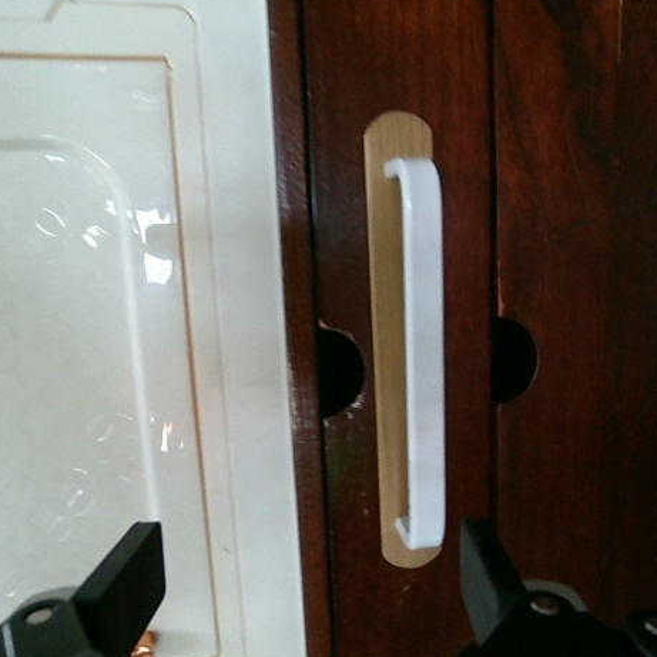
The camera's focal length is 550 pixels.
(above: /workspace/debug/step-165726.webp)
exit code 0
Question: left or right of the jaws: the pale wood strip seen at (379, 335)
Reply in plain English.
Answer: Right!

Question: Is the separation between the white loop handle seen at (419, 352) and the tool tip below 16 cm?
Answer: Yes

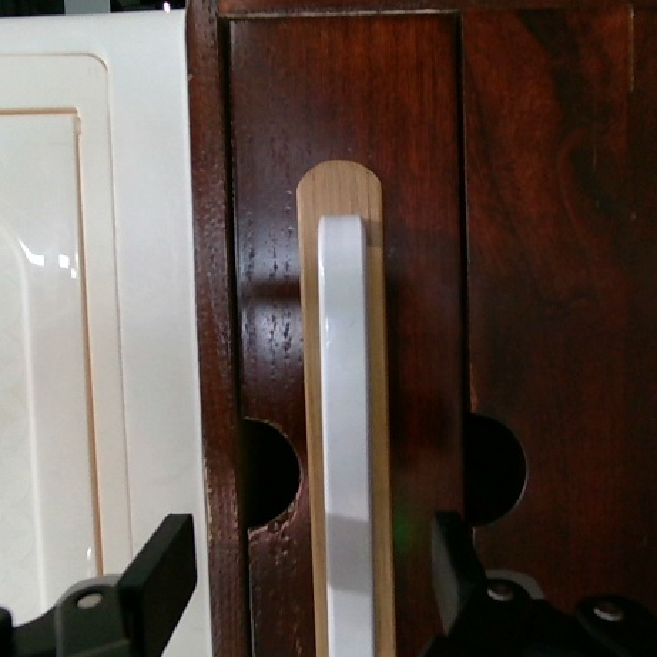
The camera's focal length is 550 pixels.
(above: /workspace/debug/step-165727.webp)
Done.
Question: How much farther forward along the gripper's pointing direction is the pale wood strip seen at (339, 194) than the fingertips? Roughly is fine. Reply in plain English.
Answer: 4 cm or so.

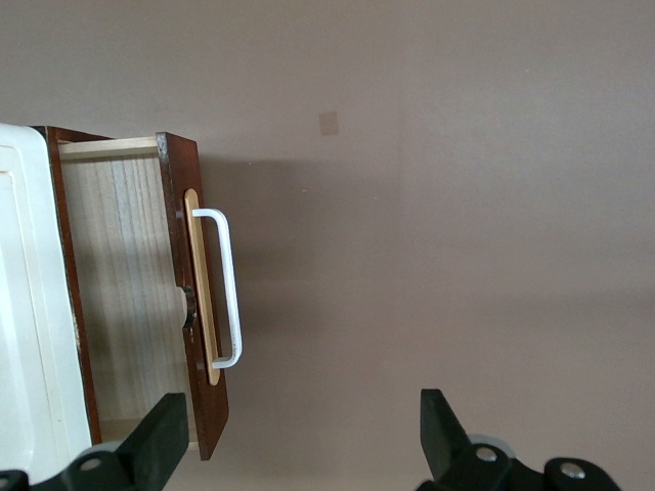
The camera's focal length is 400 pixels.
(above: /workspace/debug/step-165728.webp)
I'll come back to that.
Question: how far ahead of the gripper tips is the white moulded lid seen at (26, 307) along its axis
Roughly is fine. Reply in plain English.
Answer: 15 cm.

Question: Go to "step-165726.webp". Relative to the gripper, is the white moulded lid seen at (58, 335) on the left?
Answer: Yes

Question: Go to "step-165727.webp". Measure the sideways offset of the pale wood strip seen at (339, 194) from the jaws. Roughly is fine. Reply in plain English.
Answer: 1 cm right, more or less.

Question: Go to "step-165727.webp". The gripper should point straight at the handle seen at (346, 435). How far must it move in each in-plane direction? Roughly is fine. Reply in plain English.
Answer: 1 cm right and 2 cm up in the tool frame.

